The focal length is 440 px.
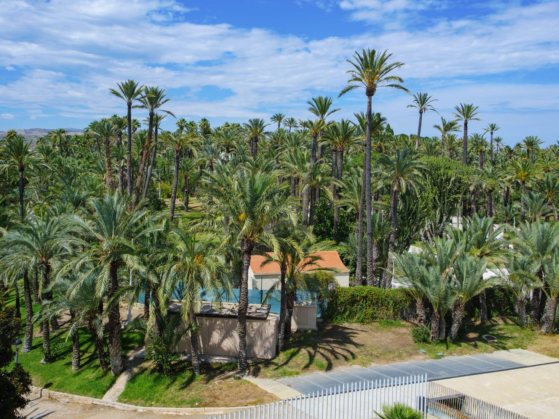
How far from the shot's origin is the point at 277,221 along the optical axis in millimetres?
19987

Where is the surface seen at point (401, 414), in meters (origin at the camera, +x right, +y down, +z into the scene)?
(3.10, 5.22, 11.19)

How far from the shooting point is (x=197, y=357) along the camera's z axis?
18.9 metres

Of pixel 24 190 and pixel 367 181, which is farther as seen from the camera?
pixel 24 190

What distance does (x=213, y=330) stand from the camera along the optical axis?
20.6 metres

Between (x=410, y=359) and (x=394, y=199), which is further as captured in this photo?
(x=394, y=199)

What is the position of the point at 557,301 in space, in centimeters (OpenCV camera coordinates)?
(1499, 496, 2364)

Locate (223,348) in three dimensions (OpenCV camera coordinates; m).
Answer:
(-2.63, 6.47, 20.61)

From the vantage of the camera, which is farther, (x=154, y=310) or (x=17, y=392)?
(x=154, y=310)

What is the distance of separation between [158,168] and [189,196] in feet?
24.4

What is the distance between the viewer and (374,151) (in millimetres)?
59389

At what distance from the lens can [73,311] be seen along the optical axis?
21.3 metres

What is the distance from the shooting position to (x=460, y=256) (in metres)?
23.0

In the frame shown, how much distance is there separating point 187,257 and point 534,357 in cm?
1720

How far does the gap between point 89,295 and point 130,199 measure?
18.2ft

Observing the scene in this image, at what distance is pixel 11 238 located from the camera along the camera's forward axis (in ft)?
70.1

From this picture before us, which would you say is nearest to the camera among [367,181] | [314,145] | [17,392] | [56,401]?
[17,392]

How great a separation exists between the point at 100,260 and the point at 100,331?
11.0 feet

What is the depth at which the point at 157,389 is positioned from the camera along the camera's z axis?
59.0 feet

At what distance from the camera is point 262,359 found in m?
20.4

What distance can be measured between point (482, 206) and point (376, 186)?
3250cm

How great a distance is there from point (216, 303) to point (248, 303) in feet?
18.8

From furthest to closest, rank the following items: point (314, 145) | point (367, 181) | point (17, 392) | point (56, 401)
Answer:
point (314, 145), point (367, 181), point (56, 401), point (17, 392)
